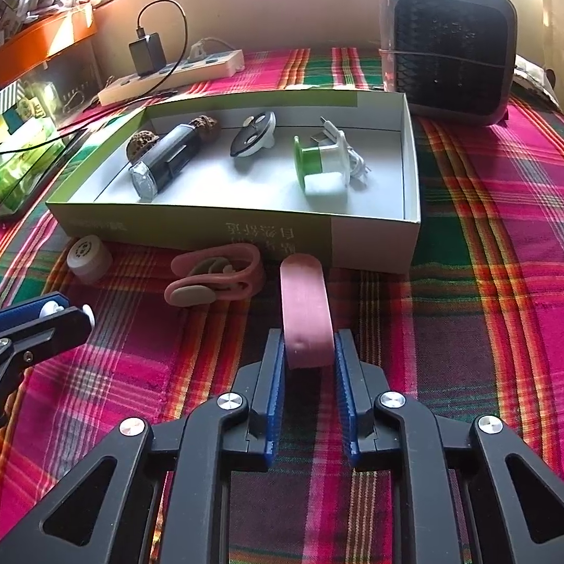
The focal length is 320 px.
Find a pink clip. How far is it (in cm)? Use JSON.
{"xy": [208, 274], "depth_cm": 14.0}
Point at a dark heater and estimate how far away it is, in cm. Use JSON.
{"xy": [448, 34], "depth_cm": 18.7}
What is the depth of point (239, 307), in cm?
15.0
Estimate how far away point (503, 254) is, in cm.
15.4
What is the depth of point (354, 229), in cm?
13.4
